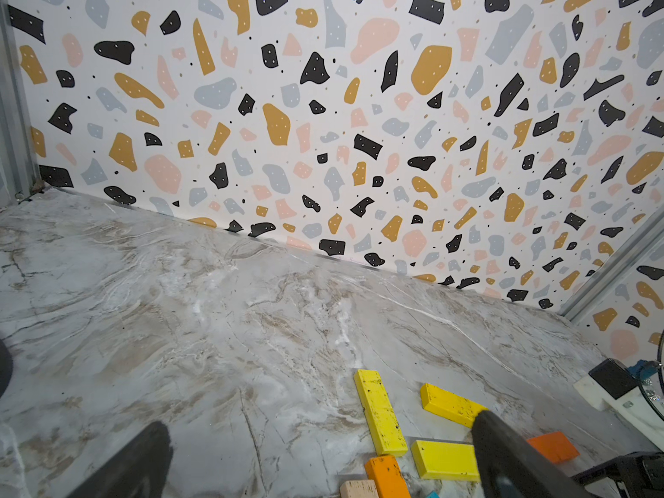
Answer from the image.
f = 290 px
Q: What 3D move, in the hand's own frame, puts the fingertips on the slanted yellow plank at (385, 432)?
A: 7.8 cm to the right, 18.7 cm down, 13.4 cm forward.
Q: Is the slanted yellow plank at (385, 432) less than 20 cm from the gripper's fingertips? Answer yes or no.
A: No.
